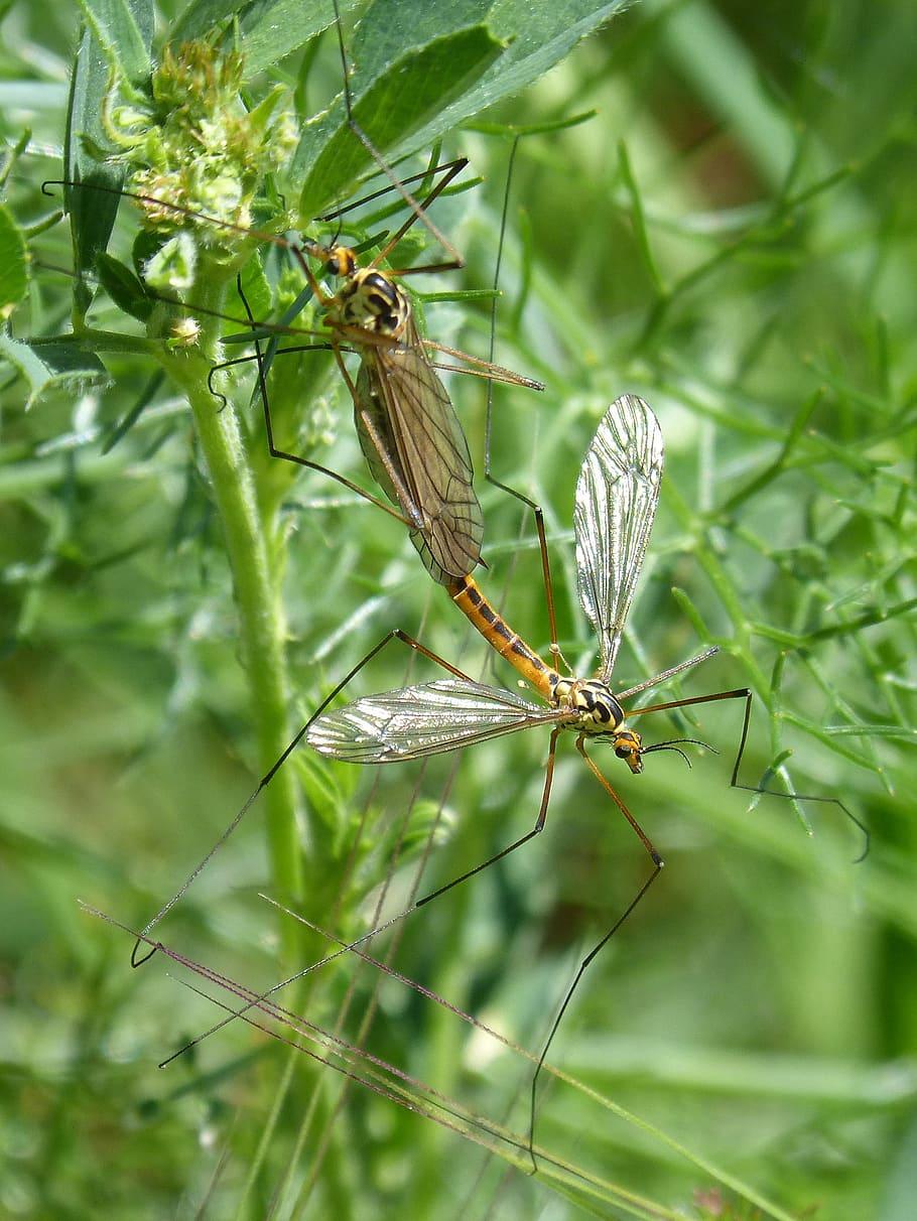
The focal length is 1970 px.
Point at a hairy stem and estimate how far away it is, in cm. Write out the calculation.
Location: (248, 597)
Endpoints: (204, 280), (292, 959)
Apparent span = sqrt((292 - 204)^2 + (959 - 280)^2) = 685 px
True span: about 3.1 cm
Depth = focal length * true span / apparent span = 1970 * 3.1 / 685 = 8.9 cm
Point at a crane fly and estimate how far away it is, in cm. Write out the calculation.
Location: (570, 700)
Endpoints: (363, 938), (656, 419)
Apparent span = sqrt((656 - 363)^2 + (938 - 419)^2) = 596 px
True span: about 3.1 cm
Depth = focal length * true span / apparent span = 1970 * 3.1 / 596 = 10.2 cm
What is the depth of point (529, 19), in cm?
8.2
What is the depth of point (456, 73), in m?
0.074
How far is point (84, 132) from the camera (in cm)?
7.8
